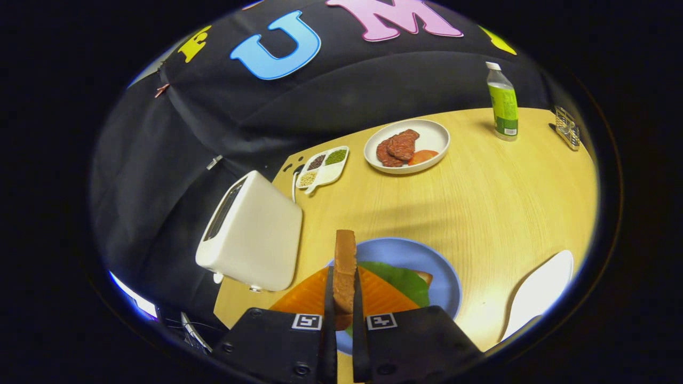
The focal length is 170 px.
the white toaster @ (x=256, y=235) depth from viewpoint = 23.9 centimeters
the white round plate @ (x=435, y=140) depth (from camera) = 34.6 centimeters
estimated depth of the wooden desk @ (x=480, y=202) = 21.0 centimeters
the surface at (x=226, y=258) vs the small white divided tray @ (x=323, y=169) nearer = the surface at (x=226, y=258)
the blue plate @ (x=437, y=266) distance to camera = 18.2 centimeters
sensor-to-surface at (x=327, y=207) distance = 37.4 centimeters
